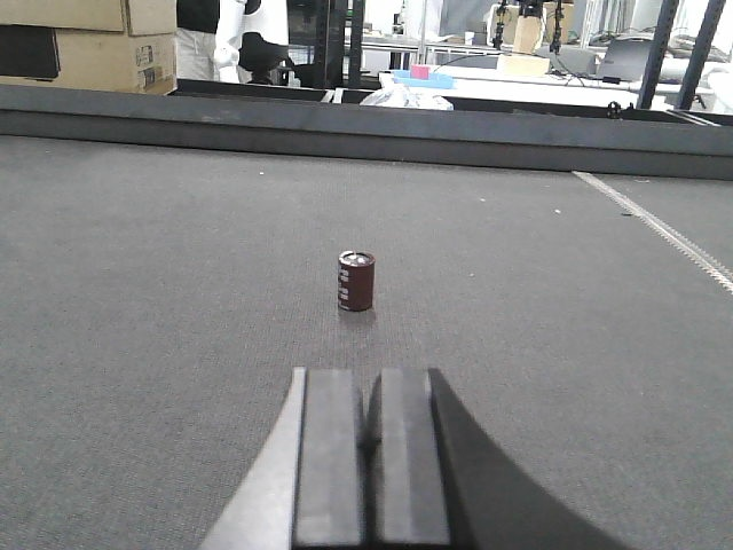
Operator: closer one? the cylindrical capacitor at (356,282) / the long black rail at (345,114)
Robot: The nearer one is the cylindrical capacitor.
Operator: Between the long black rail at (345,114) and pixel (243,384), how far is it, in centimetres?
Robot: The distance is about 60.7cm.
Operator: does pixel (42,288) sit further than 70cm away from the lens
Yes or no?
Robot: no
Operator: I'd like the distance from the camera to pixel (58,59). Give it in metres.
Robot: 0.876m from the camera.
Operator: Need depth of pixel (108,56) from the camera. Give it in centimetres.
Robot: Depth: 88.0cm.
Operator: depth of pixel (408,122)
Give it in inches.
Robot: I'd say 34.6in.
